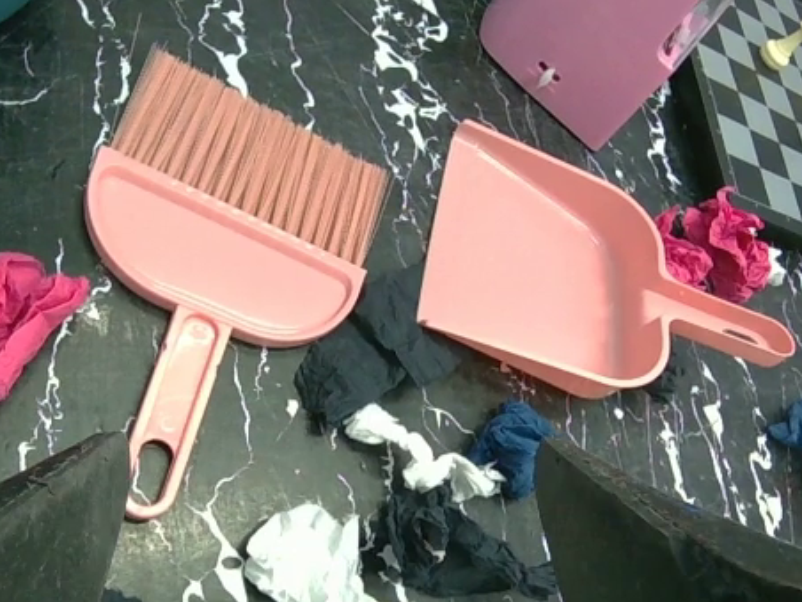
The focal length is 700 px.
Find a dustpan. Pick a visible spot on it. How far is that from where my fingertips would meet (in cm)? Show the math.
Where the fingertips would meet: at (331, 453), depth ~ 14.9 cm
Dustpan: at (549, 277), depth ~ 37.6 cm
Forward = object depth - fingertip depth = 37.6 - 14.9 = 22.7 cm
Right of the fingertips ~ 11.5 cm
Down from the fingertips ~ -6.7 cm
Total distance = sqrt(forward**2 + right**2 + down**2) = sqrt(22.7**2 + 11.5**2 + (-6.7)**2) = 26.3 cm
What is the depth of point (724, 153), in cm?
48.2
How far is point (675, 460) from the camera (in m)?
0.376
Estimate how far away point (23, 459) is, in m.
0.228
